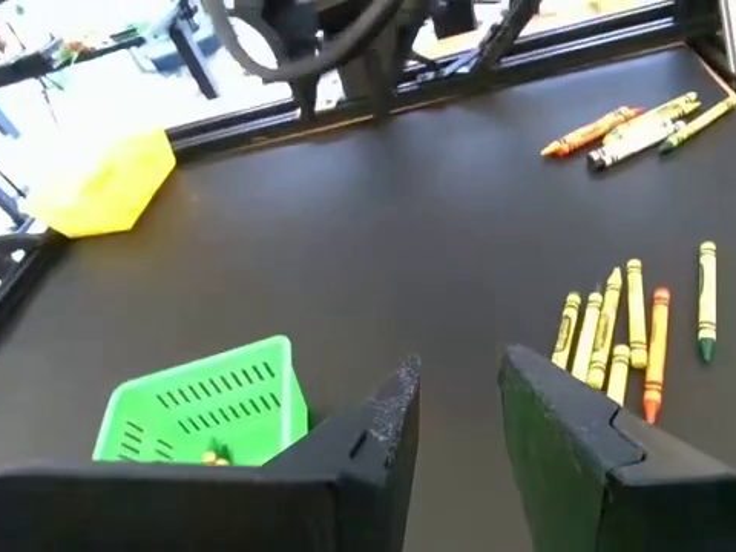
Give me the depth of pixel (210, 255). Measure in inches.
19
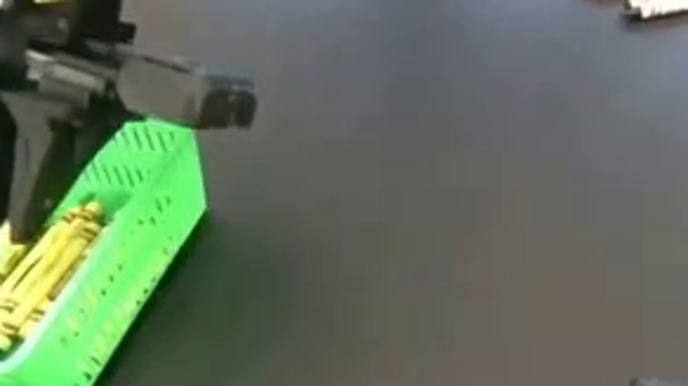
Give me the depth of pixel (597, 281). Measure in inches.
13
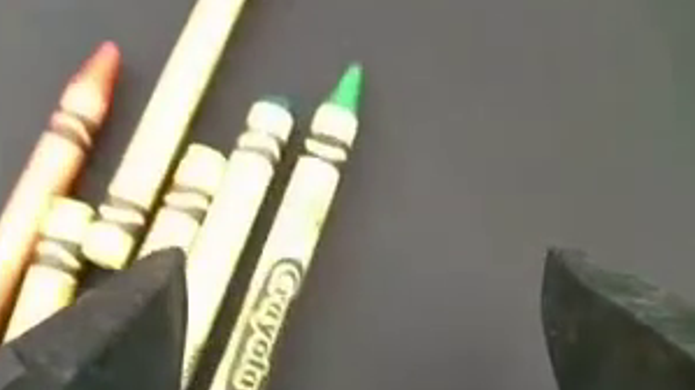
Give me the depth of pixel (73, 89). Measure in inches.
6
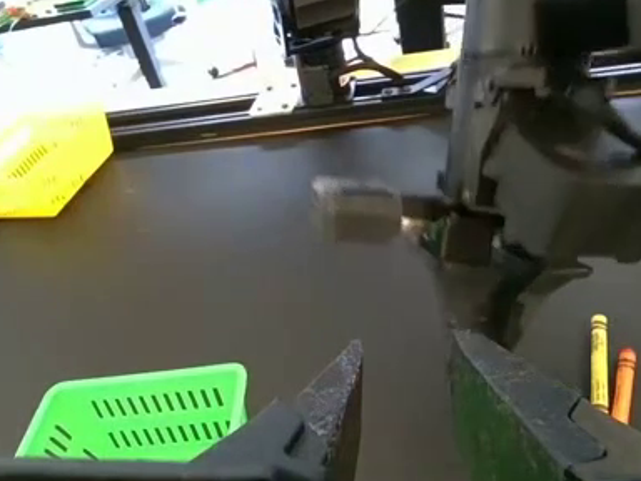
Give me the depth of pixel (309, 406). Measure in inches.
3
